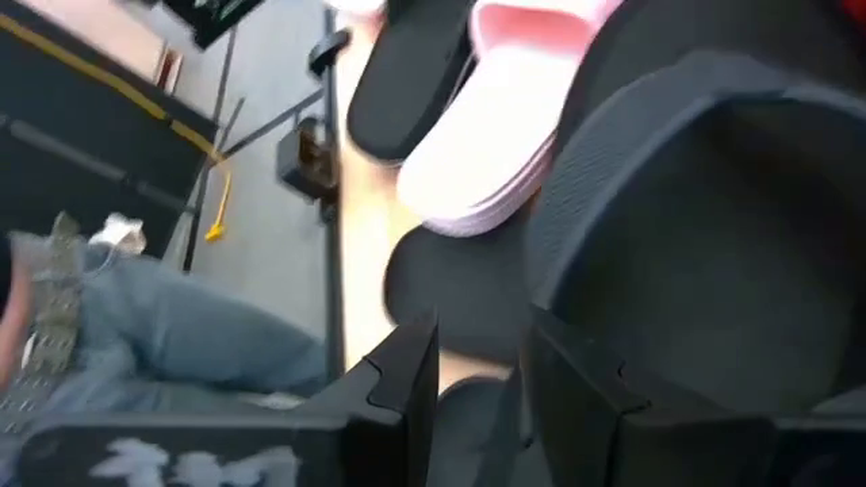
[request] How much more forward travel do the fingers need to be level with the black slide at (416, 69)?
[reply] about 0.263 meters
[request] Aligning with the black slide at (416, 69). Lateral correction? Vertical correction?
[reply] 0.025 meters to the left, 0.064 meters up
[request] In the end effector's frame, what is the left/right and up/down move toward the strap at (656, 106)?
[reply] 0.052 meters to the right, 0.049 meters up
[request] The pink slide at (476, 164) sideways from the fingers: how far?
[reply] 0.014 meters to the right
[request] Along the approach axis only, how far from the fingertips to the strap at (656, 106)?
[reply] about 0.033 meters
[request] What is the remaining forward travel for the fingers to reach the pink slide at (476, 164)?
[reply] about 0.158 meters
